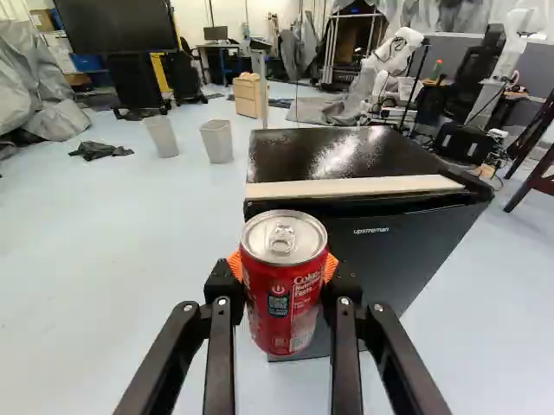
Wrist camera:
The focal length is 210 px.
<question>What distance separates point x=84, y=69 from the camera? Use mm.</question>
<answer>Around 3668 millimetres</answer>
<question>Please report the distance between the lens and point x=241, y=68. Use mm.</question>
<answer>Around 6037 millimetres</answer>
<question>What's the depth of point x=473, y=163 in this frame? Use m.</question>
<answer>Around 1.391 metres</answer>
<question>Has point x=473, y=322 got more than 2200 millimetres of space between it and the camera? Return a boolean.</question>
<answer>False</answer>
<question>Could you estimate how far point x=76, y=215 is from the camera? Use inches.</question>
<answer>Around 62.1 inches</answer>
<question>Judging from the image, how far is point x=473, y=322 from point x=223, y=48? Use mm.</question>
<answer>Around 7075 millimetres</answer>
